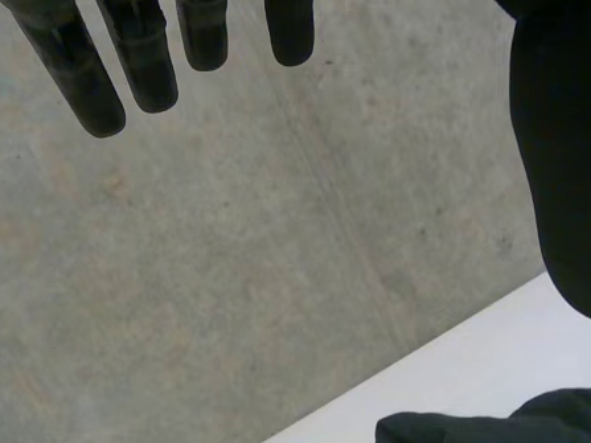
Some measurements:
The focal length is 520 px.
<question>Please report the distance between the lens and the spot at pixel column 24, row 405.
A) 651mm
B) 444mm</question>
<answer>A</answer>
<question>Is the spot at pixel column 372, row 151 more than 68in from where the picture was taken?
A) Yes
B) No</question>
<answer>B</answer>
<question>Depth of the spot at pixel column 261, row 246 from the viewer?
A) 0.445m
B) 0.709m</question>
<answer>B</answer>
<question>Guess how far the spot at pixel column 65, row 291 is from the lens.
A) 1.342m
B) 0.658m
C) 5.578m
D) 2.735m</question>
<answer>B</answer>
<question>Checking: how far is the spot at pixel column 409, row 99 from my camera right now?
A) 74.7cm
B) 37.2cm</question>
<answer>A</answer>
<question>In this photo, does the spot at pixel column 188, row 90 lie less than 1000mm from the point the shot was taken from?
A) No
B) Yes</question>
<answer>B</answer>
